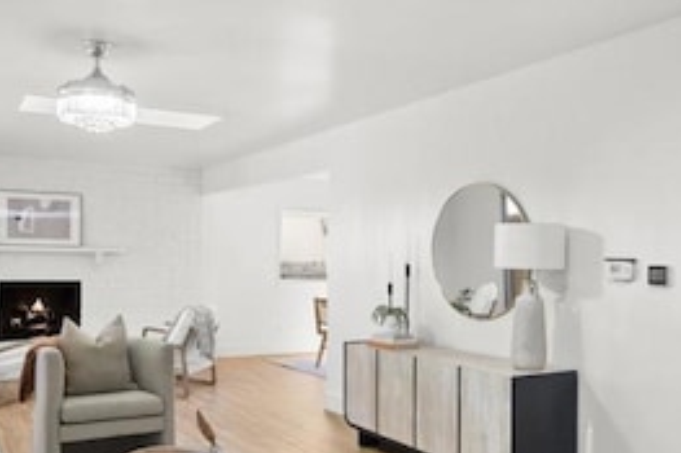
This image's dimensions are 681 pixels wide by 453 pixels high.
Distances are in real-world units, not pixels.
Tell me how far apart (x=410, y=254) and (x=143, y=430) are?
2.13 m

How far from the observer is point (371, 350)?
4.56m

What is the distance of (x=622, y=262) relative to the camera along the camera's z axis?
3.49 meters

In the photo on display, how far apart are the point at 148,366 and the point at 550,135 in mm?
2656

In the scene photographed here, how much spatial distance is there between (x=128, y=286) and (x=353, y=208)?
3550 mm

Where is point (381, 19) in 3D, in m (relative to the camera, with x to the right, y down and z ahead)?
(0.17, -0.93, 3.24)

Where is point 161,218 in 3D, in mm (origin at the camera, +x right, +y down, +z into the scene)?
(-2129, -75, 8022)

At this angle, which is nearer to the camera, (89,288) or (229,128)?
(229,128)

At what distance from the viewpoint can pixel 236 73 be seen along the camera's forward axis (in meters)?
4.14

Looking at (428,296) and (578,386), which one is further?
(428,296)

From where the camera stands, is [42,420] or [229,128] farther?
[229,128]

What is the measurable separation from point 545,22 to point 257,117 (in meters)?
2.60

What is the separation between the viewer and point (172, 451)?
2922 millimetres

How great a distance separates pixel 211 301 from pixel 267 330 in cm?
93

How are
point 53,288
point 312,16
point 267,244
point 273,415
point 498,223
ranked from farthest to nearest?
point 267,244, point 53,288, point 273,415, point 498,223, point 312,16

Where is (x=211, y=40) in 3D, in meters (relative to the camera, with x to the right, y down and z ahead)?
(-0.67, -0.93, 3.49)

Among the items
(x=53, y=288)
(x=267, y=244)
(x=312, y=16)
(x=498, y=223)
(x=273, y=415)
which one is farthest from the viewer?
(x=267, y=244)

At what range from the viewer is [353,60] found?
3883mm

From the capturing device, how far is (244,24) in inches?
129

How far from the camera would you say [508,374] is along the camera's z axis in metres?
3.54

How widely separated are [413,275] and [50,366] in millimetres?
2438

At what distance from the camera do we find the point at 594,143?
144 inches

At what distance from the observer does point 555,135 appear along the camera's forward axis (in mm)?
3866
